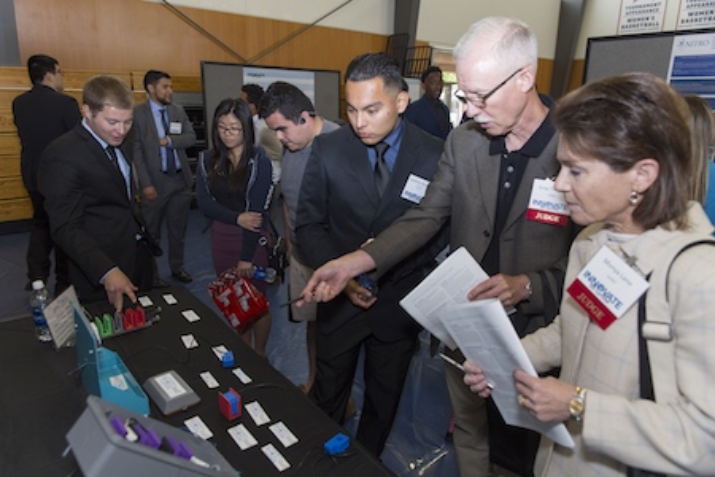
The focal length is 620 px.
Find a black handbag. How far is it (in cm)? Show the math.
Location: (277, 252)
Edges: (267, 215), (282, 282)
Size in pixels = √((282 - 267)² + (282 - 215)²) = 69 px
Real size ≈ 24.2 cm
Depth = focal length × real size / size in pixels = 620 × 24.2 / 69 = 217.4 cm
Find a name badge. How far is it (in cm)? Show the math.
Location: (607, 288)
Edges: (587, 312), (626, 264)
Size in pixels = √((626 - 587)² + (312 - 264)²) = 62 px
Real size ≈ 9.0 cm
Depth = focal length × real size / size in pixels = 620 × 9.0 / 62 = 90.0 cm
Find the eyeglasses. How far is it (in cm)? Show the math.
Location: (485, 96)
Edges: (461, 102), (525, 67)
Size in pixels = √((525 - 461)² + (102 - 67)²) = 73 px
Real size ≈ 14.0 cm
Depth = focal length × real size / size in pixels = 620 × 14.0 / 73 = 118.9 cm
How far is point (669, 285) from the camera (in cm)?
81.9
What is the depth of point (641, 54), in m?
2.383
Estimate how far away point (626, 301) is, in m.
0.862
